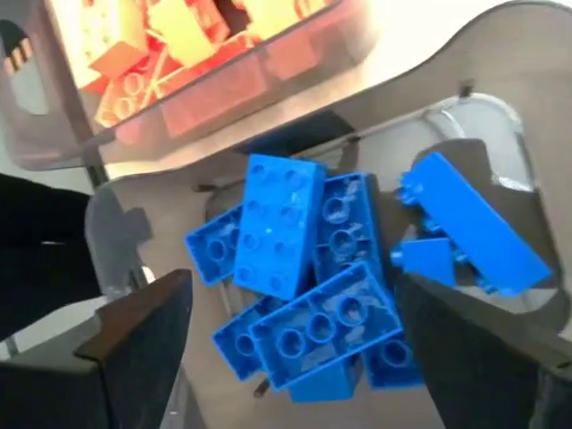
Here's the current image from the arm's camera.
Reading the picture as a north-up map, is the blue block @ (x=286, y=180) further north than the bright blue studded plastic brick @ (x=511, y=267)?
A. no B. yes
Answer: B
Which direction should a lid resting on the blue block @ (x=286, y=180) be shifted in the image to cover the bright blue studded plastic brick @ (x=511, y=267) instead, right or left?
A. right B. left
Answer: A
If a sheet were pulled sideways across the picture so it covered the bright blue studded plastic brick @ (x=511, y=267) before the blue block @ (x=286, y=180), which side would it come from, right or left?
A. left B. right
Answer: B
